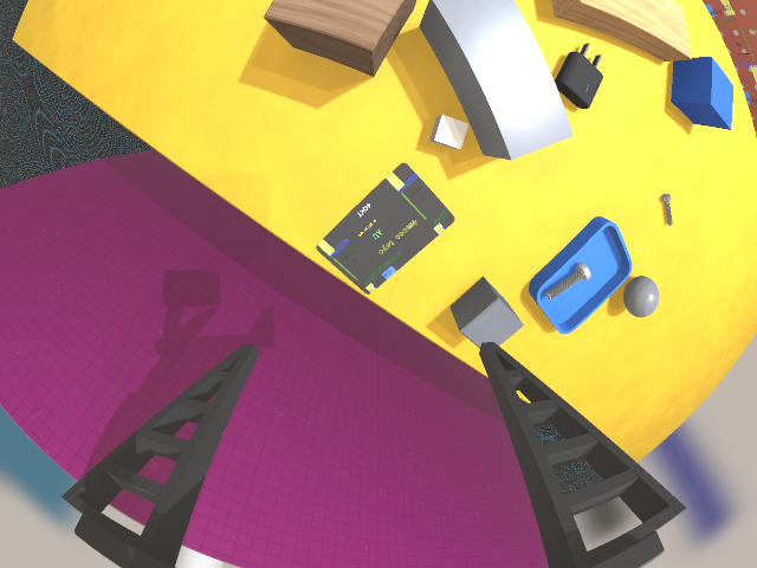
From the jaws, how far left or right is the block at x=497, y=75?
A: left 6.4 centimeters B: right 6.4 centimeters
B: right 6.4 centimeters

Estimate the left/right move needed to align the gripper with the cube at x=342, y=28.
left 1.2 centimeters

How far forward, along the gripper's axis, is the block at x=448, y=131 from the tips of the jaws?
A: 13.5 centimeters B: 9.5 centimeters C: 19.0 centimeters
B: 9.5 centimeters

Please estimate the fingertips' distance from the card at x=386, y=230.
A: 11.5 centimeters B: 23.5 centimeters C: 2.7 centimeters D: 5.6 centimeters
A: 11.5 centimeters

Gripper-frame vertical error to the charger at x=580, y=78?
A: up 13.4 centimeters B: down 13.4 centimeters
A: up 13.4 centimeters

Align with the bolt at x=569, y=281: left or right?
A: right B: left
A: right

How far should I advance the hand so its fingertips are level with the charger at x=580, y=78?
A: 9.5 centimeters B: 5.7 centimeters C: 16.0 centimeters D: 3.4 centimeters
A: 9.5 centimeters

